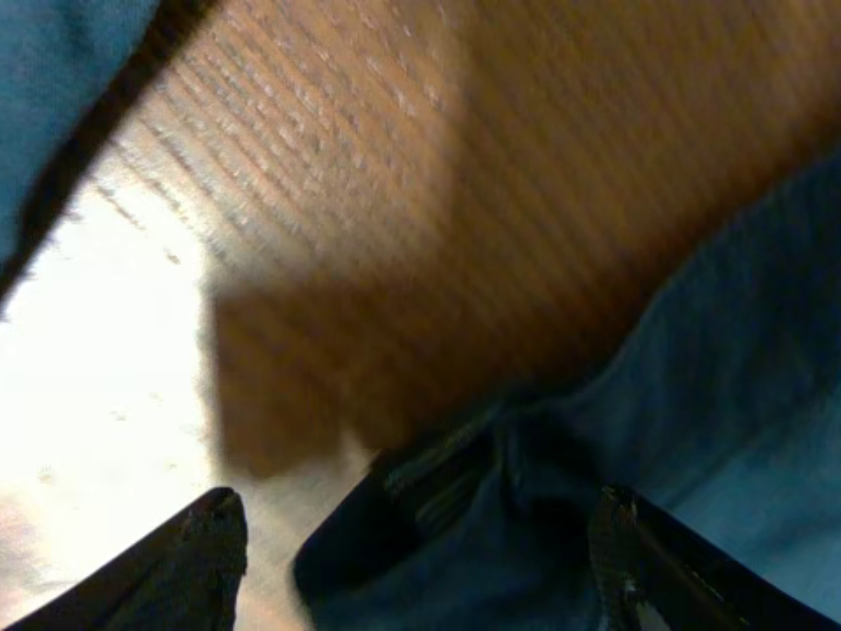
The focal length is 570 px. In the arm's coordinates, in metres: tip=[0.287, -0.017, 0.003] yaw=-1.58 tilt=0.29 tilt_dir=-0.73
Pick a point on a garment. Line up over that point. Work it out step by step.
Garment: pixel (775, 411)
Where the gripper would land: (405, 488)
Error right in the picture ≈ 0.068 m
Error up in the picture ≈ 0.014 m
Picture right, in the arm's axes = (cos(yaw), sin(yaw)) = (cos(-1.58), sin(-1.58)) = (-0.009, -1.000)
Picture up, in the arm's axes = (-sin(yaw), cos(yaw)) = (1.000, -0.009)
Move = error right × picture right + error up × picture up = 0.068 × (-0.009, -1.000) + 0.014 × (1.000, -0.009) = (0.013, -0.068) m
New position = tip + move = (0.287, -0.017) + (0.013, -0.068) = (0.300, -0.085) m
Length of the move = √(0.013² + (-0.068)²) = 0.069 m
Lined up before moving (within 0.02 m)? 0.069 ≥ 0.02, so no
